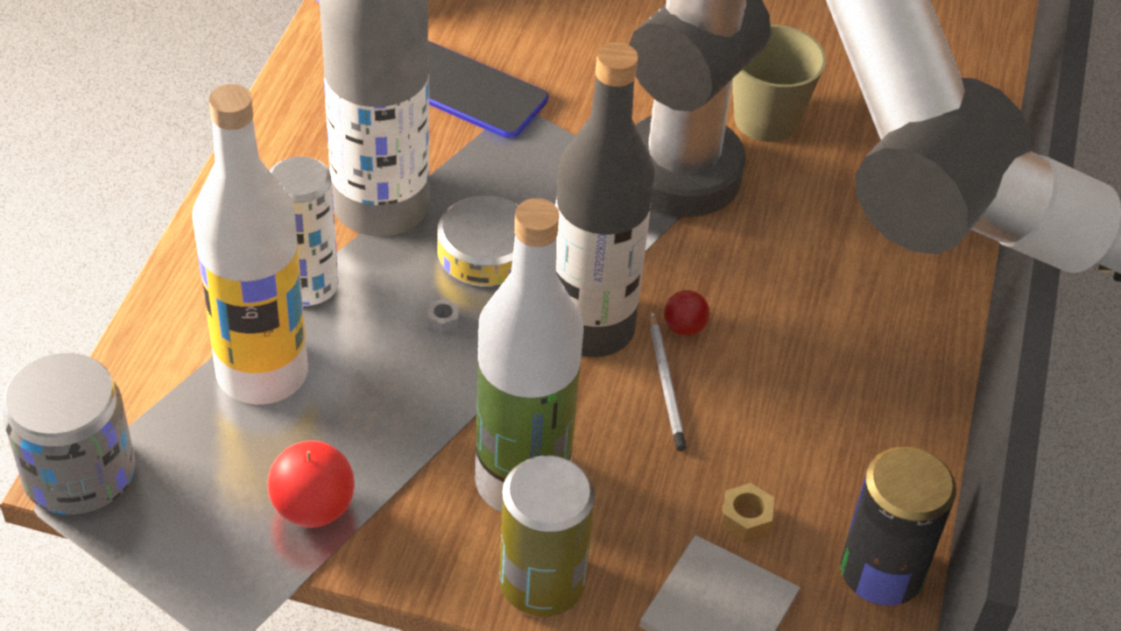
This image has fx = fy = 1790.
The Euclidean distance from the can at column 312, row 224 to the tile at column 719, row 594 measures 0.45 m.
The Euclidean distance from the bottle at column 249, row 262 to the ball at column 687, row 313 measures 0.38 m.
The Euclidean distance from point column 600, row 172 to point column 511, row 535 measures 0.29 m.
The Euclidean distance from point column 109, row 286 to point column 348, row 466 measures 1.11 m.
The Euclidean distance from point column 18, row 470 to point column 263, row 481 measures 0.19 m.
The range from the camera to the ball at column 687, row 313 is 1.52 m.
Along the camera's viewing axis, the tile at column 719, row 594 is 1.36 m out.
